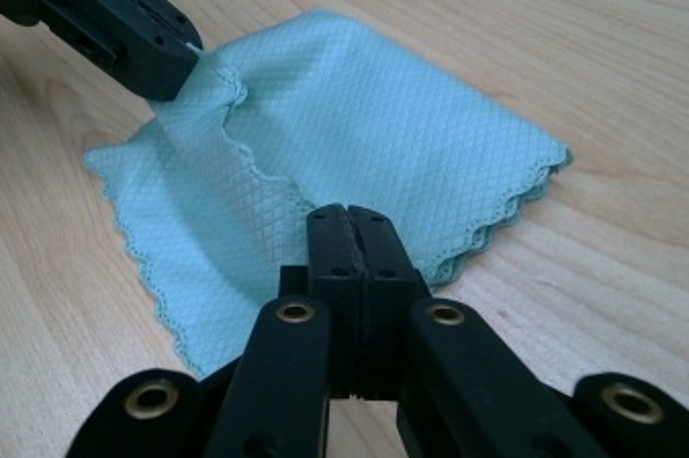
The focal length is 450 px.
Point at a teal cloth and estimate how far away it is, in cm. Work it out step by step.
Position in the image: (313, 121)
Endpoints: (127, 242), (492, 101)
Apparent size = √((492 − 127)² + (242 − 101)²) = 391 px
Physical size ≈ 12.8 cm
Distance = focal length × physical size ÷ apparent size = 450 × 12.8 ÷ 391 = 14.7 cm
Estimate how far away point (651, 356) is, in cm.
11.3
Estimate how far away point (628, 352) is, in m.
0.114
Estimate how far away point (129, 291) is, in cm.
14.2
